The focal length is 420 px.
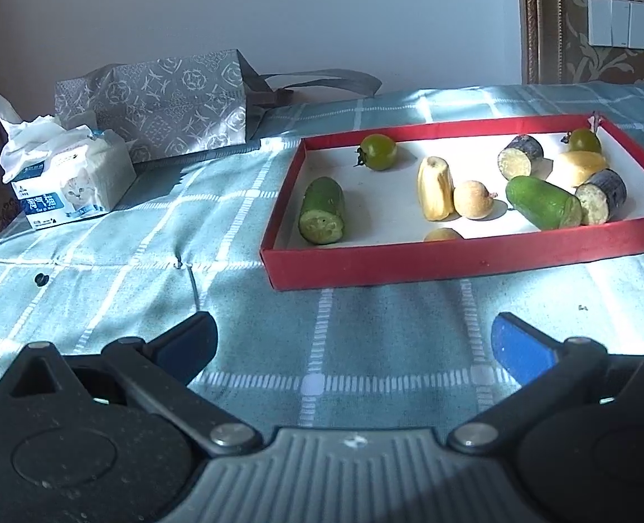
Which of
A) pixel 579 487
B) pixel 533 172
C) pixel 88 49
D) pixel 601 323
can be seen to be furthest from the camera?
pixel 88 49

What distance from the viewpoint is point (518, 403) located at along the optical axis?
6.7 centimetres

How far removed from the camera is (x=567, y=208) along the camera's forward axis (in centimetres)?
24.3

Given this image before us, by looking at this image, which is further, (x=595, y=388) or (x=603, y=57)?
(x=603, y=57)

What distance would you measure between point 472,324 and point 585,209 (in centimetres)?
13.5

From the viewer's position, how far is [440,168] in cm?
28.9

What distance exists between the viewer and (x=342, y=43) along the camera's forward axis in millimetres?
671

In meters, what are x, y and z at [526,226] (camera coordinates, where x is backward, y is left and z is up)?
(-0.280, -0.151, 0.023)

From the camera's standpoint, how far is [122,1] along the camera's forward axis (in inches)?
25.59

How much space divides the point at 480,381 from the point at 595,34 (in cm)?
66.4

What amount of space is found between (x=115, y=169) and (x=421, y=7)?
563mm

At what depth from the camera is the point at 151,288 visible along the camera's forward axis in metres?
0.303

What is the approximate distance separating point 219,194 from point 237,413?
9.98 inches

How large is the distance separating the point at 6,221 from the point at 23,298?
2.566 ft

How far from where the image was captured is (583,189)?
0.845 feet

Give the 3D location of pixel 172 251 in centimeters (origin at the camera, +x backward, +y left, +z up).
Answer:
(-33.7, 12.7, 0.7)

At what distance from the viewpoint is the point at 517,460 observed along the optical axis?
0.052m

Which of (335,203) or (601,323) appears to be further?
(335,203)

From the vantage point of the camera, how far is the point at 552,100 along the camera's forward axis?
1.578 feet

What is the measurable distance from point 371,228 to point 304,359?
0.407ft

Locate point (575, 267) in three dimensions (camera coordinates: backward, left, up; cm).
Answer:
(-23.9, -16.6, -0.8)

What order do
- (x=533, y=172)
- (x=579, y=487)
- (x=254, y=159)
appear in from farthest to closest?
1. (x=254, y=159)
2. (x=533, y=172)
3. (x=579, y=487)

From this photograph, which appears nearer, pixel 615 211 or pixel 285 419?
pixel 285 419
